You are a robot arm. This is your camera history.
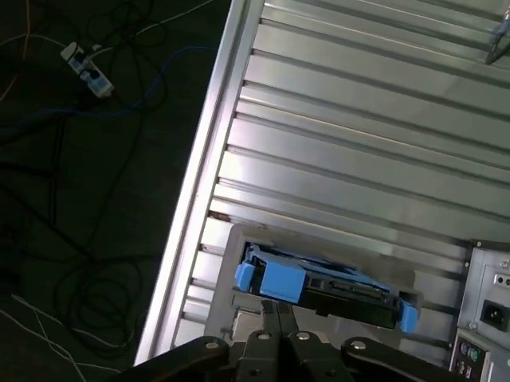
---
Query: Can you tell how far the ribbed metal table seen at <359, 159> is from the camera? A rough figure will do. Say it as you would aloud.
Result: three hundred seventy-one millimetres
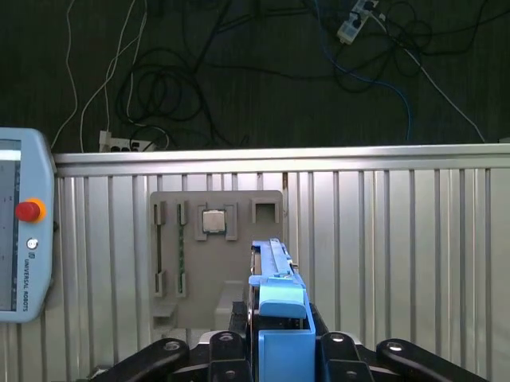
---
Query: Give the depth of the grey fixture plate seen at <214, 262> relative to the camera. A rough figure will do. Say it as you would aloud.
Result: four hundred ninety-four millimetres
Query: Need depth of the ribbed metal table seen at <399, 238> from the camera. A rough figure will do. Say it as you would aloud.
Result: four hundred ninety-seven millimetres
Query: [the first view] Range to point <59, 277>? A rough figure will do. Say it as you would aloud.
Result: one thousand one hundred seventy millimetres
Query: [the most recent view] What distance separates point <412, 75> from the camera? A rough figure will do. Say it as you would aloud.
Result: one thousand three hundred fifteen millimetres
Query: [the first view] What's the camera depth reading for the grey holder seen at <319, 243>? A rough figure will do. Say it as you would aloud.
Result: three hundred sixty-six millimetres
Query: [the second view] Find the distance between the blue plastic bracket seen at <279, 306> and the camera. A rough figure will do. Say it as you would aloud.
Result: one hundred nineteen millimetres
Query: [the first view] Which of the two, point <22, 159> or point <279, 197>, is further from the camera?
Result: point <22, 159>
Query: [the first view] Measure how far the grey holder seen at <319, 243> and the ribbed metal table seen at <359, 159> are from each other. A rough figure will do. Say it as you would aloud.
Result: one hundred nine millimetres
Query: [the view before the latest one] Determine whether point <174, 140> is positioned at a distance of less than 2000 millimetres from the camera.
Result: yes
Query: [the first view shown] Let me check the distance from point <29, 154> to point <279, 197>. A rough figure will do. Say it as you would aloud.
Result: one thousand one hundred ninety-seven millimetres
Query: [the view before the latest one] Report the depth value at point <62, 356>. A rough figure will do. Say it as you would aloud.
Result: one thousand one hundred sixty-five millimetres
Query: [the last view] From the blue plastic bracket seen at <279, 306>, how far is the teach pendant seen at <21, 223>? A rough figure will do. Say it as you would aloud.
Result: five hundred three millimetres
